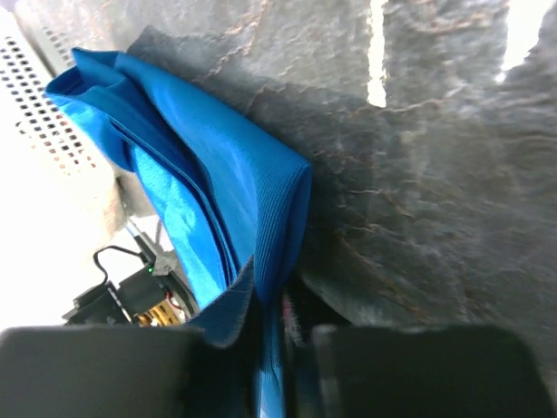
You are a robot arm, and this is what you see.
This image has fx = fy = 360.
The napkin @ x=213, y=185 and point x=136, y=63 are 6 cm apart.
Point x=103, y=294 and point x=302, y=18 are 53 cm apart.
Point x=310, y=111 and point x=468, y=164 are 4 cm apart.
